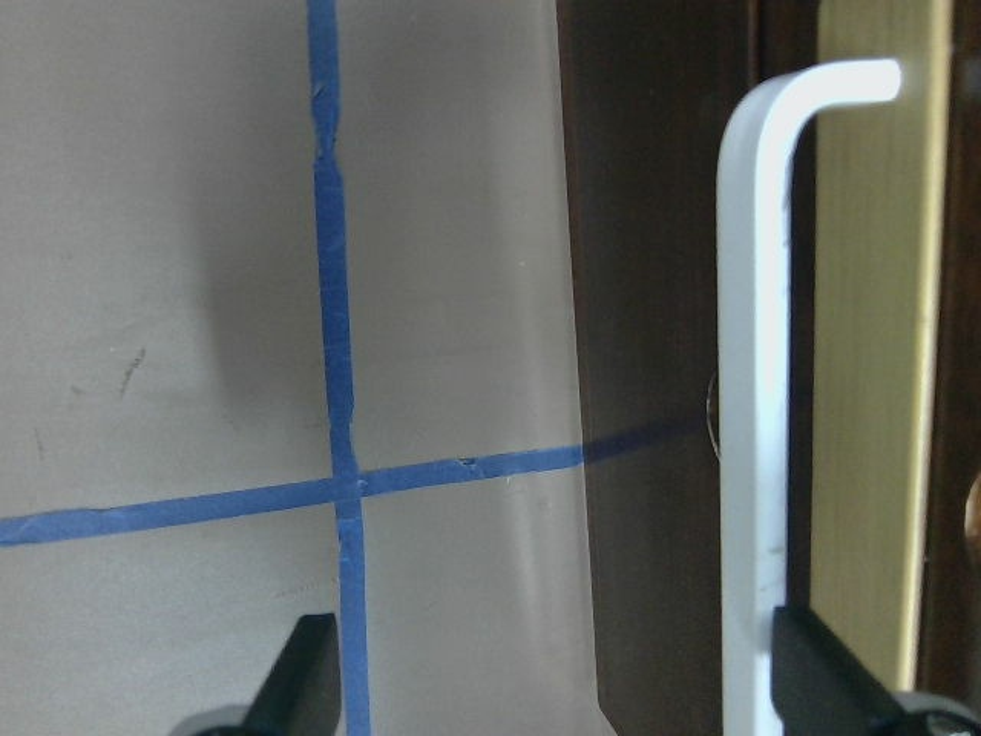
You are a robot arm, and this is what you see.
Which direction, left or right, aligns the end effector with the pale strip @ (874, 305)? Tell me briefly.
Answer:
Pretty sure it's right.
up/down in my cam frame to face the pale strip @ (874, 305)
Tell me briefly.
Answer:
Needs to go up.
